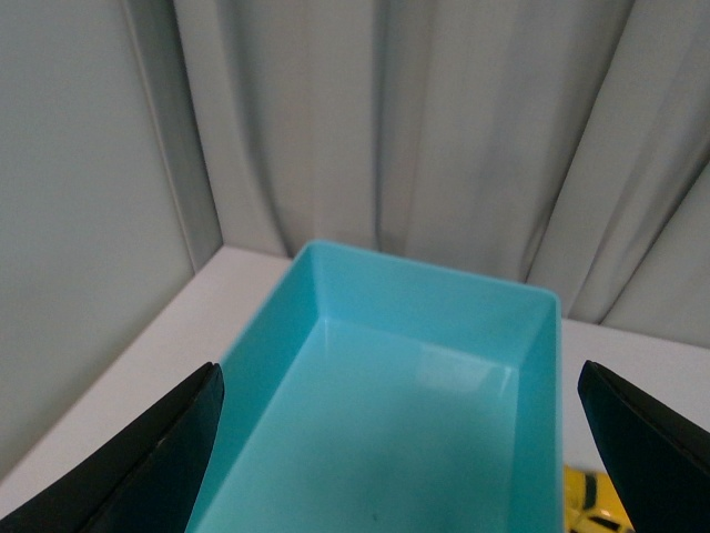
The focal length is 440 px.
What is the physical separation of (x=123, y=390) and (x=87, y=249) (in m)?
0.138

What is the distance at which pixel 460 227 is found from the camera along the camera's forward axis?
0.457 meters

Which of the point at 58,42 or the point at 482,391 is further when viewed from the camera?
the point at 482,391

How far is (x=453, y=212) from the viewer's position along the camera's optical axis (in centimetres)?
44.5

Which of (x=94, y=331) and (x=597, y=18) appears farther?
(x=94, y=331)

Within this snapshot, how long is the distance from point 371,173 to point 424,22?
13.8 cm

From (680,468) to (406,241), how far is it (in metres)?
0.422

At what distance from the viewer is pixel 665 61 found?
11.91 inches

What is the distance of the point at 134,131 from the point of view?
0.404 m

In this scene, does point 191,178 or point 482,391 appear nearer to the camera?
point 482,391

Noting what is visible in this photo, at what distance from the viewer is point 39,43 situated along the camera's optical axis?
309 mm

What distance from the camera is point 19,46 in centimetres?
29.8

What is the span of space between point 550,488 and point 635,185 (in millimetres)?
269

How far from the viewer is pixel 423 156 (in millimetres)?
412

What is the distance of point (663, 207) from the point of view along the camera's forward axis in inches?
15.55

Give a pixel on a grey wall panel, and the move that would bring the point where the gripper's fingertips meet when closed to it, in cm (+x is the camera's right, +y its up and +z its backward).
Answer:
(78, 223), offset (-24.6, 6.3, -27.5)

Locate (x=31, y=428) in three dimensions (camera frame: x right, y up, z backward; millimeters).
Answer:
(-281, -135, -381)

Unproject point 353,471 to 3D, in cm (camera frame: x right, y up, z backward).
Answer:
(-0.1, -16.0, -35.7)
